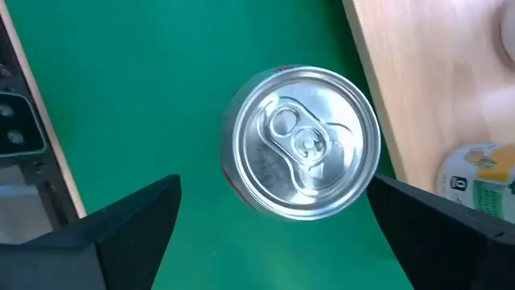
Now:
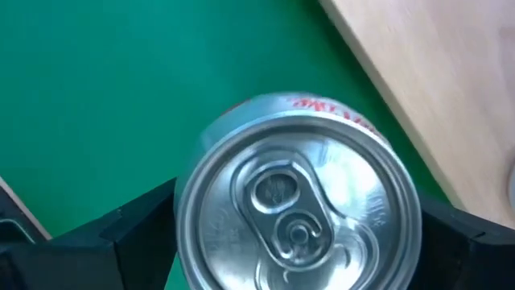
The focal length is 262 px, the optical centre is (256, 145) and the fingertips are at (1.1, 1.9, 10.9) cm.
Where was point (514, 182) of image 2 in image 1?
[442, 168]
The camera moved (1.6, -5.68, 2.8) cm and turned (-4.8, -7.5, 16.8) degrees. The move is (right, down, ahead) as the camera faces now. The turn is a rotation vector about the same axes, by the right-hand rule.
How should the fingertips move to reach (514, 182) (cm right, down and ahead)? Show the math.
Match in image 1: (442, 168)
Lens distortion: small
Corrected for the turn = (442, 168) rotated by (4.8, 7.5, -16.8) degrees = (495, 81)
Shift in y = 81 - 182 = -101 px
Pixels from centre = 81 - 145 = -64 px
Depth = (focal length · move down - pixels from centre · move ahead) / shift = (262 · (-5.68) - (-64) · 2.8) / (-101) = (-1488.16 - (-179.2)) / (-101) = -1308.96 / (-101) = 13.0 cm
Right of the camera = (x - centre x) · depth / focal length = (514 - 256) · 13.0 / 262 = 12.8 cm
Down from the camera = (y - centre y) · depth / focal length = (182 - 145) · 13.0 / 262 = 1.8 cm
From the fingertips = (right, down, depth) - fingertips = (12.8, 1.8, 13.0) - (1.1, 1.9, 10.9) = (11.7, -0.1, 2.1) cm
Is that point where the fingertips would close? no
